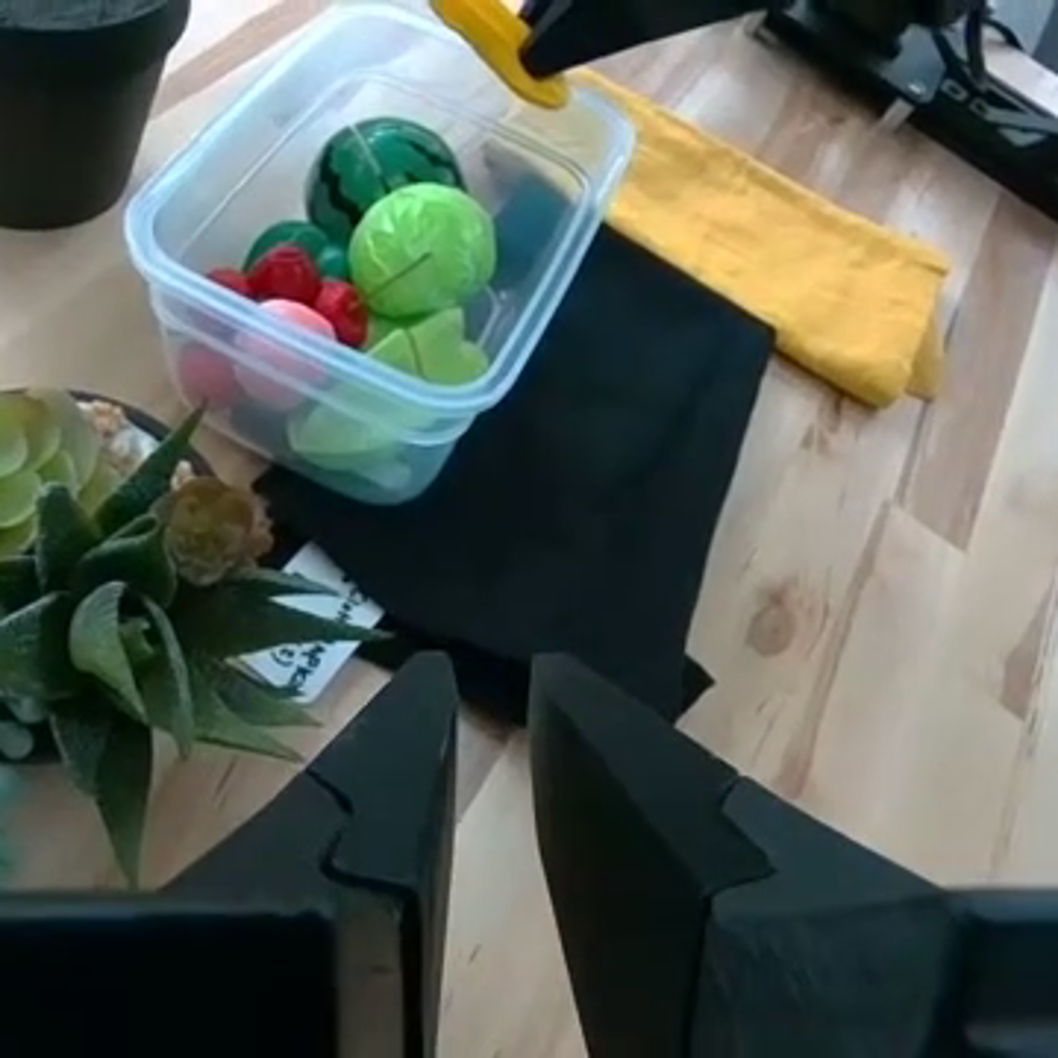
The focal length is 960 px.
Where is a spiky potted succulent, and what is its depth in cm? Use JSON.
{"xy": [57, 615], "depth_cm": 19.7}
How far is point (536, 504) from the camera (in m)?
0.35
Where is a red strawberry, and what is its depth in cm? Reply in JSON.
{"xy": [339, 307], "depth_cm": 31.4}
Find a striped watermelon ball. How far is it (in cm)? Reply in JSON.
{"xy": [386, 157], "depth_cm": 34.7}
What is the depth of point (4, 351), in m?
0.33
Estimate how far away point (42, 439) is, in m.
0.24
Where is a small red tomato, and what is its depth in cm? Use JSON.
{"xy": [286, 280], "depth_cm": 31.3}
